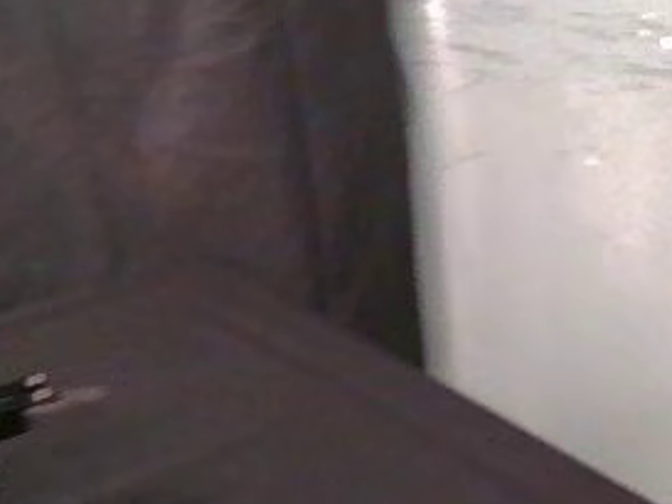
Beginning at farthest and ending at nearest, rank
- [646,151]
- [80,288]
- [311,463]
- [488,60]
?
[488,60] → [80,288] → [646,151] → [311,463]

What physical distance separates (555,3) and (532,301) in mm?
299

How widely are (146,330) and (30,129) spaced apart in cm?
18.6

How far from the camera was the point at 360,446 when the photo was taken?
1.951 feet

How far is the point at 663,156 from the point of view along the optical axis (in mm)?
790

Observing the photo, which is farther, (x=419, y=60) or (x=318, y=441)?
(x=419, y=60)

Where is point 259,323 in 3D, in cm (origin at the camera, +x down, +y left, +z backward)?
(5.8, 5.9, -77.5)

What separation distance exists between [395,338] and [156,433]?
1.548ft

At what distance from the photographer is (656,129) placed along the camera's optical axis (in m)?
0.789

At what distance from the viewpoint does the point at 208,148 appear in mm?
887

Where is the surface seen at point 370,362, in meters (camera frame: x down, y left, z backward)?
(0.080, -0.025, -0.693)

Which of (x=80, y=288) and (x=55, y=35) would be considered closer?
(x=55, y=35)

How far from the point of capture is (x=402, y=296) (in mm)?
1060

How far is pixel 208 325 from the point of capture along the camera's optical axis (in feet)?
2.557

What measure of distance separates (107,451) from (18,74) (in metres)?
0.333

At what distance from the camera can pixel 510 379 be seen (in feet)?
3.502

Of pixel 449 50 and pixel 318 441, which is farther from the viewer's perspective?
pixel 449 50

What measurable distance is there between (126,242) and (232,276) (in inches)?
3.87

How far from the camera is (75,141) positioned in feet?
2.745

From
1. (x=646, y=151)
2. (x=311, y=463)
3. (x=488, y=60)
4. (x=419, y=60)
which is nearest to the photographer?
(x=311, y=463)

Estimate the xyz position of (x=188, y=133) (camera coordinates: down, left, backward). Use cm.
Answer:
(-9.9, 12.5, -87.5)

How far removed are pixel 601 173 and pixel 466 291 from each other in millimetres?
284

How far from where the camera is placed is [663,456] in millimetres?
878
